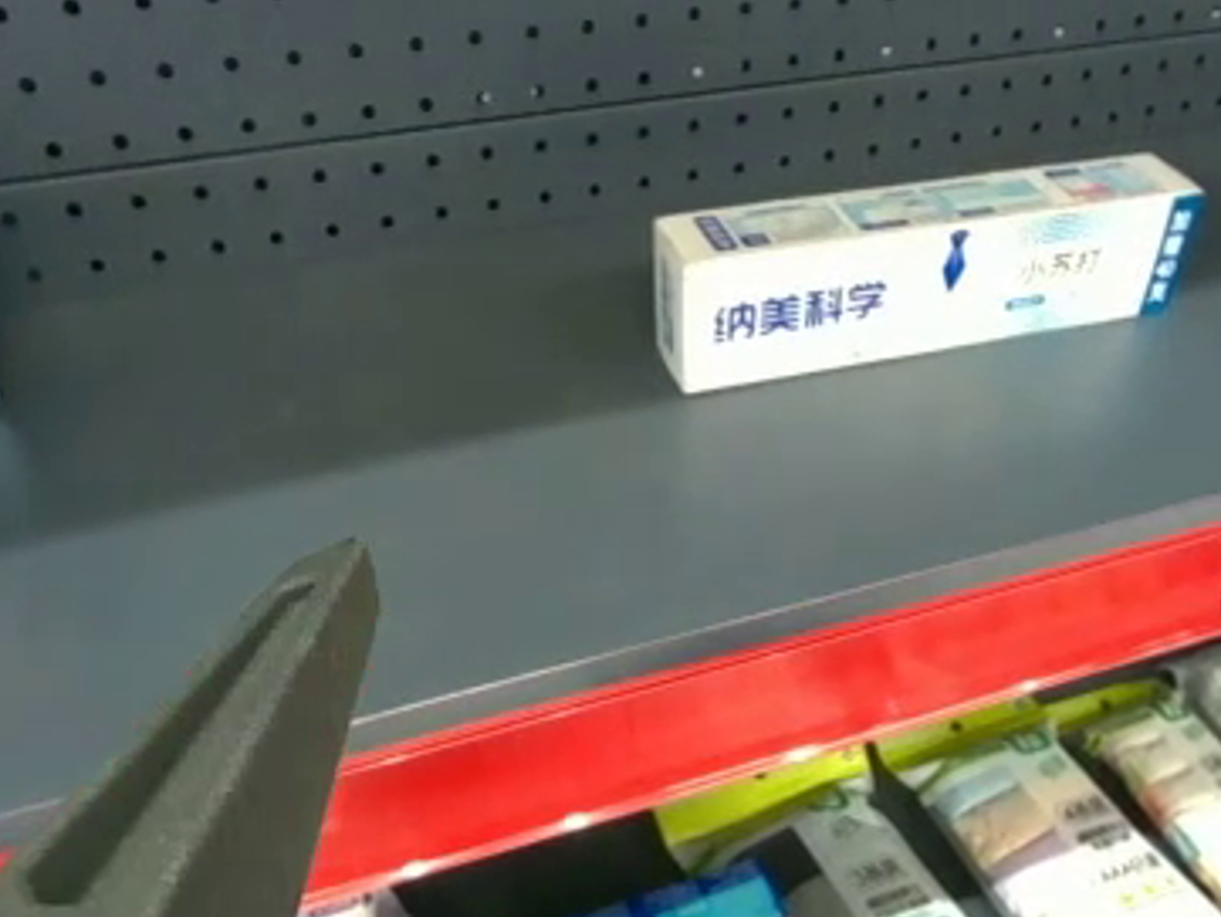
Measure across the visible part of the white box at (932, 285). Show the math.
Actual size ~ 6.5 cm
Edges: (917, 185), (942, 349)
Apparent size = sqrt((942 - 917)**2 + (349 - 185)**2) = 166 px
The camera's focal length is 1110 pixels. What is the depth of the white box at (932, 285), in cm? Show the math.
Distance = focal length * actual size / apparent size = 1110 * 6.5 / 166 = 43.5 cm
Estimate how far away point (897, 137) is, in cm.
58.2
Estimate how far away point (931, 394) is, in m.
0.433
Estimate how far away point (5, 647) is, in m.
0.336
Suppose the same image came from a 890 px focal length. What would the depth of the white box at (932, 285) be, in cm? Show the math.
Distance = focal length * actual size / apparent size = 890 * 6.5 / 166 = 34.8 cm
